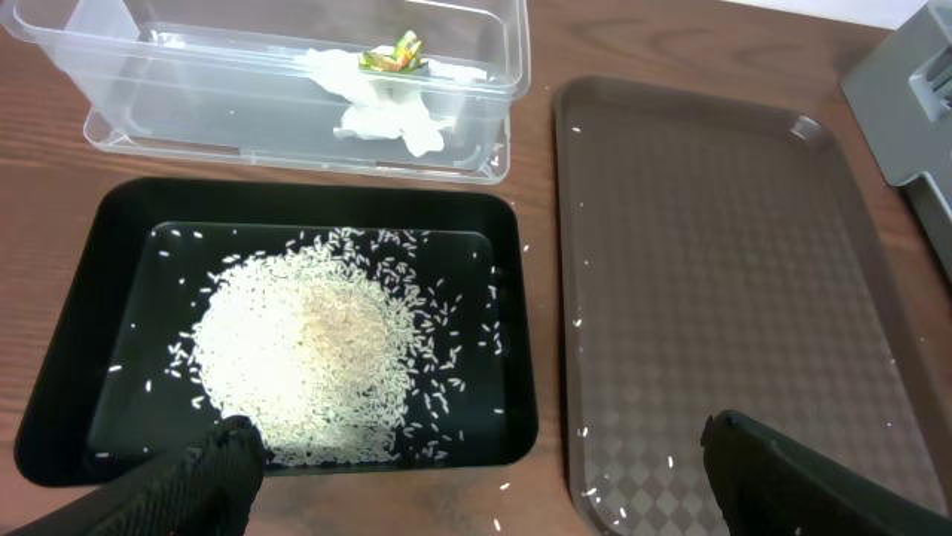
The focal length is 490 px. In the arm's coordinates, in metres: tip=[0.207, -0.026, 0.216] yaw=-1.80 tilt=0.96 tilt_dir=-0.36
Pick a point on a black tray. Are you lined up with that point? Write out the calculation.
Black tray: at (94, 414)
Going straight down, the gripper lands at: (409, 498)
Error right in the picture ~ -0.187 m
Error up in the picture ~ 0.041 m
Picture right, in the arm's axes = (cos(yaw), sin(yaw)) = (cos(-1.80), sin(-1.80)) = (-0.227, -0.974)
Picture up, in the arm's axes = (-sin(yaw), cos(yaw)) = (0.974, -0.227)
Move = error right * picture right + error up * picture up = -0.187 * (-0.227, -0.974) + 0.041 * (0.974, -0.227) = (0.082, 0.173) m
Goal = tip + move = (0.207, -0.026) + (0.082, 0.173) = (0.289, 0.147) m
Distance to move = sqrt(0.082**2 + 0.173**2) = 0.191 m
Lined up (within 0.02 m)? 0.191 >= 0.02, so no
